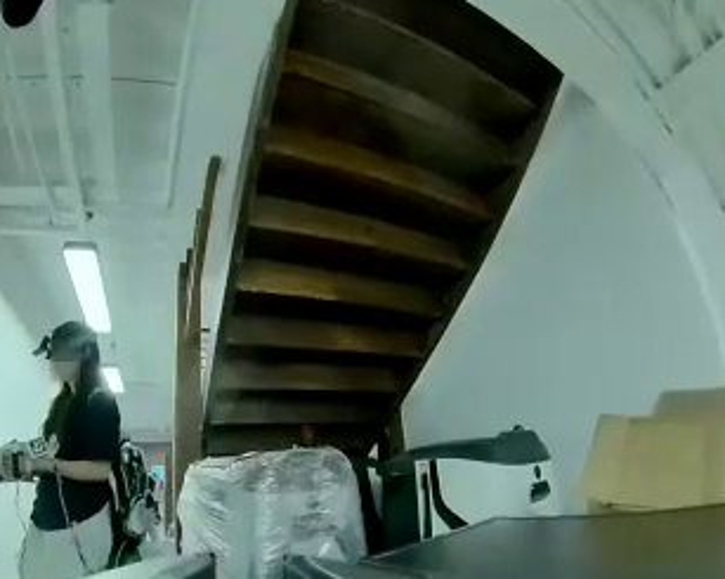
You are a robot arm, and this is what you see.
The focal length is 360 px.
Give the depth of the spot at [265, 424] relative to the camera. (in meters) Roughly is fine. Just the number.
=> 1.9
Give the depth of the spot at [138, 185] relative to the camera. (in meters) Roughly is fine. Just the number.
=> 1.6
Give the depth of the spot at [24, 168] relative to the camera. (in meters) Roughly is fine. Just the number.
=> 1.2
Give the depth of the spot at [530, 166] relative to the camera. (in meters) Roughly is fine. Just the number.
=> 1.8
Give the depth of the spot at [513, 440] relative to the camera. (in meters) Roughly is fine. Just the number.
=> 1.3
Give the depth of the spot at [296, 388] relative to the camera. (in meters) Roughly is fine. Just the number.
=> 1.8
